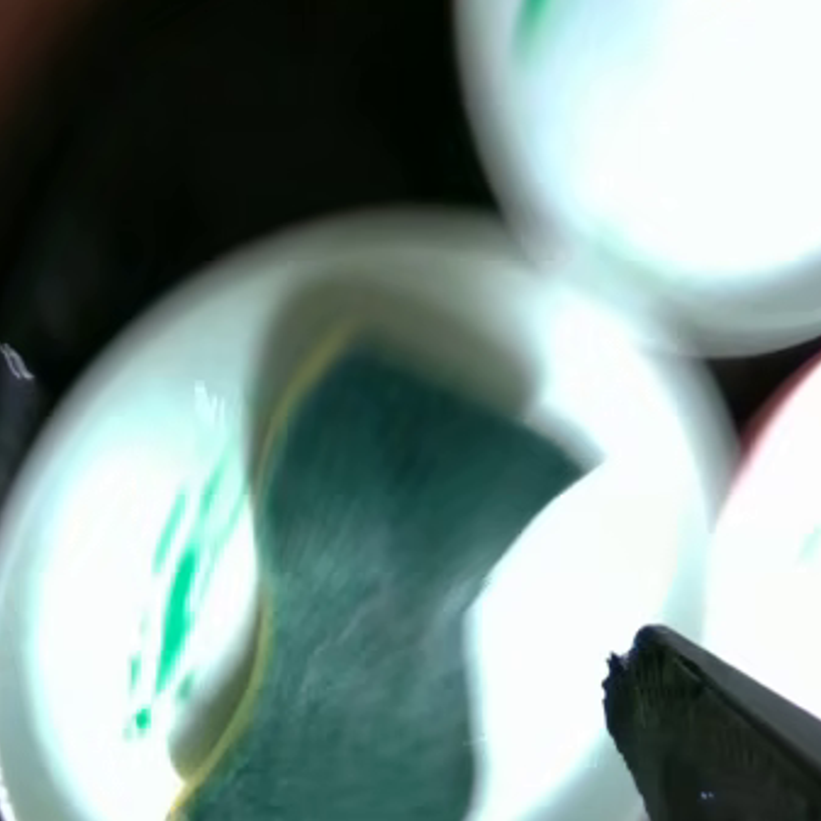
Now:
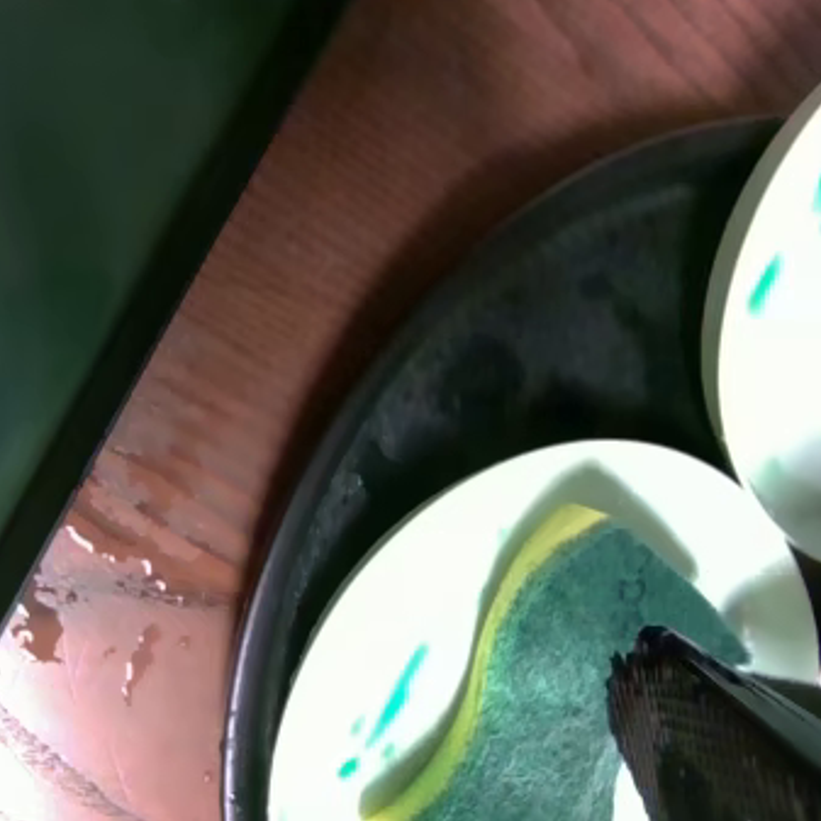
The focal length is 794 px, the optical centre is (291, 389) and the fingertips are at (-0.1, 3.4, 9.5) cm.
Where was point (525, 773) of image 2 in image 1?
[331, 681]
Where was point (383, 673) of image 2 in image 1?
[148, 590]
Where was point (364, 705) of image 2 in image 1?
[136, 640]
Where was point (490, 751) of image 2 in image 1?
[286, 664]
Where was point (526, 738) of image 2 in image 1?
[323, 639]
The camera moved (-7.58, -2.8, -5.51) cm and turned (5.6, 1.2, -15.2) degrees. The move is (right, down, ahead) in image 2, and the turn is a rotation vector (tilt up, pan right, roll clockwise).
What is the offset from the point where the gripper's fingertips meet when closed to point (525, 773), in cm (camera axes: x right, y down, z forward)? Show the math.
Same point in image 1: (331, 681)
Lens distortion: small
Without the rotation = (331, 681) rotated by (-5.6, -1.2, 15.2) degrees = (224, 770)
Parallax in x = 224 − 525 = -301 px
Pixels from centre = 224 − 291 = -67 px
Depth = (focal length × move right − pixels from centre × move ahead) ÷ parallax = (794 × (-7.58) − (-67) × (-5.51)) ÷ (-301) = (-6018.52 − 369.17) ÷ (-301) = -6387.69 ÷ (-301) = 21.2 cm
Right of the camera ≈ 6.3 cm
Down from the camera ≈ 10.4 cm
Offset = (right, down, depth) − fingertips = (6.3, 10.4, 21.2) − (-0.1, 3.4, 9.5) = (6.4, 7.0, 11.7) cm
If I closed now, would that point be between the fingertips? no
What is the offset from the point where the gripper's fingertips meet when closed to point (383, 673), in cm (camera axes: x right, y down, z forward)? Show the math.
Same point in image 1: (148, 590)
Lens distortion: small
Without the rotation = (148, 590) rotated by (-5.6, -1.2, 15.2) degrees = (67, 626)
Parallax in x = 67 − 383 = -316 px
Pixels from centre = 67 − 291 = -224 px
Depth = (focal length × move right − pixels from centre × move ahead) ÷ parallax = (794 × (-7.58) − (-224) × (-5.51)) ÷ (-316) = (-6018.52 − 1234.24) ÷ (-316) = -7252.76 ÷ (-316) = 23.0 cm
Right of the camera = (x − centre x) × depth ÷ focal length = (383 − 291) × 23.0 ÷ 794 = 2.7 cm
Down from the camera = (y − centre y) × depth ÷ focal length = (673 − 389) × 23.0 ÷ 794 = 8.2 cm
Offset = (right, down, depth) − fingertips = (2.7, 8.2, 23.0) − (-0.1, 3.4, 9.5) = (2.8, 4.8, 13.5) cm
If I closed now, would that point be between the fingertips? no
